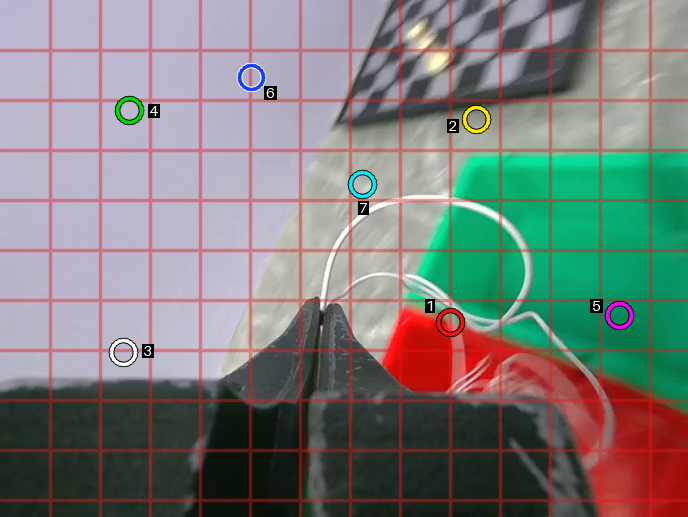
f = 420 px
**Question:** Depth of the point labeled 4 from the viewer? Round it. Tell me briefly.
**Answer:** The distance from the camera to the point labeled 4 is 49 centimeters.

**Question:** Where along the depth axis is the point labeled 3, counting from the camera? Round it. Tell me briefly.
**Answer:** The point labeled 3 has a depth from the camera of 52 centimeters.

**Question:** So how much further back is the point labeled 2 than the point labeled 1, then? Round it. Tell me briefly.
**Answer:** The point labeled 2 is farther from the camera than the point labeled 1 by 16 centimeters.

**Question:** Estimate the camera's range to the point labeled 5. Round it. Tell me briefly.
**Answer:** The distance between the lens and the point labeled 5 is 27 centimeters.

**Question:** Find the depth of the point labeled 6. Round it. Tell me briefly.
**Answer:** The range from the camera to the point labeled 6 is 57 centimeters.

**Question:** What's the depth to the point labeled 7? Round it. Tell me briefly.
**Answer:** Measured from the camera, the point labeled 7 is 52 centimeters away.

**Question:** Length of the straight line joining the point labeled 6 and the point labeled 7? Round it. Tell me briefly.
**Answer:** The point labeled 7 lies at a distance from the point labeled 6 of about 22 centimeters.

